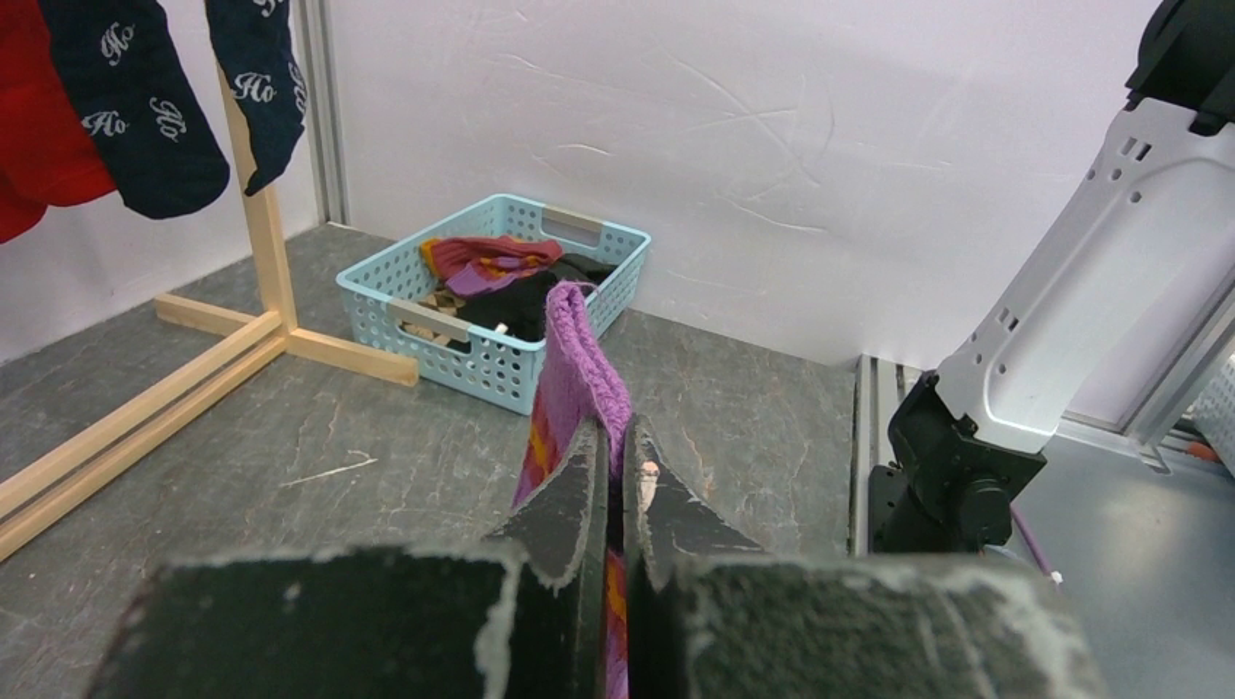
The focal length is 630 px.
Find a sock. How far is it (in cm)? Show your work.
Pixel: (251, 29)
Edge pixels: (235, 96), (305, 83)
Apparent span = sqrt((305 - 235)**2 + (96 - 83)**2) = 71 px
True span ~ 3.9 cm
Depth = focal length * true span / apparent span = 630 * 3.9 / 71 = 34.6 cm
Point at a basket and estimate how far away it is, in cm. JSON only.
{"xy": [610, 241], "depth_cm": 75.4}
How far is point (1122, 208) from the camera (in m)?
0.310
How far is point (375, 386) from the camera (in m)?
0.570
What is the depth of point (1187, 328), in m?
0.615
